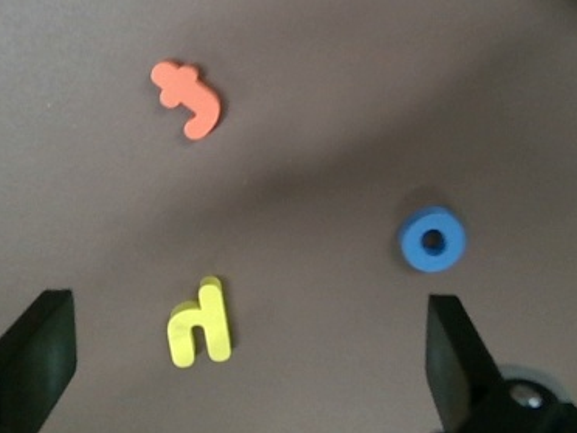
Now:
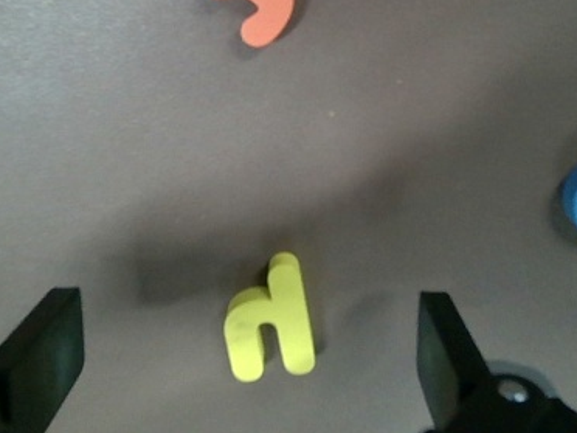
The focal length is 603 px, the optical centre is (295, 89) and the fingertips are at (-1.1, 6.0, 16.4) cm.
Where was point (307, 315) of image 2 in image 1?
[226, 320]
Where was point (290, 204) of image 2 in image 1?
[215, 242]
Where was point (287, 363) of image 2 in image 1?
[211, 354]
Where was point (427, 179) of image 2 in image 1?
[308, 225]
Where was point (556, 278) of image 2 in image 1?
[394, 293]
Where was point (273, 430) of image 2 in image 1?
[201, 403]
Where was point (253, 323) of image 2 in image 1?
[188, 325]
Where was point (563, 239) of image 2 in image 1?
[397, 267]
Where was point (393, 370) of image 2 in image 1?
[285, 358]
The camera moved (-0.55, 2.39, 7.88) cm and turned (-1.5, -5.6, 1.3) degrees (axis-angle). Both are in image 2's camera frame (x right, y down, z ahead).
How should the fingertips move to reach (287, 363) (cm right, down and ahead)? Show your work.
Same point in image 1: (211, 354)
Lens distortion: small
Without the rotation = (211, 354) rotated by (1.5, 5.6, -1.3) degrees = (277, 334)
Disparity in y = 334 - 363 = -29 px
Pixels from centre = 334 - 89 = 245 px
Depth = (focal length * move down - pixels from centre * move ahead) / disparity = (603 * 2.39 - 245 * 7.88) / (-29) = (1441.17 - 1930.6) / (-29) = -489.43 / (-29) = 16.9 cm
Right of the camera = (x - centre x) * depth / focal length = (287 - 295) * 16.9 / 603 = -0.2 cm
Down from the camera = (y - centre y) * depth / focal length = (363 - 89) * 16.9 / 603 = 7.7 cm
From the fingertips = (right, down, depth) - fingertips = (-0.2, 7.7, 16.9) - (-1.1, 6.0, 16.4) = (0.9, 1.7, 0.5) cm
Between the fingers? no
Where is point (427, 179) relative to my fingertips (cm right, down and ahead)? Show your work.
Same point in image 1: (308, 225)
Lens distortion: small
Without the rotation = (308, 225) rotated by (1.5, 5.6, -1.3) degrees = (370, 208)
Disparity in x = 370 - 427 = -57 px
Pixels from centre = 370 - 295 = 75 px
Depth = (focal length * move right - pixels from centre * move ahead) / disparity = (603 * (-0.55) - 75 * 7.88) / (-57) = (-331.65 - 591) / (-57) = -922.65 / (-57) = 16.2 cm
Right of the camera = (x - centre x) * depth / focal length = (427 - 295) * 16.2 / 603 = 3.5 cm
Down from the camera = (y - centre y) * depth / focal length = (179 - 89) * 16.2 / 603 = 2.4 cm
From the fingertips = (right, down, depth) - fingertips = (3.5, 2.4, 16.2) - (-1.1, 6.0, 16.4) = (4.6, -3.6, -0.2) cm
Between the fingers? no
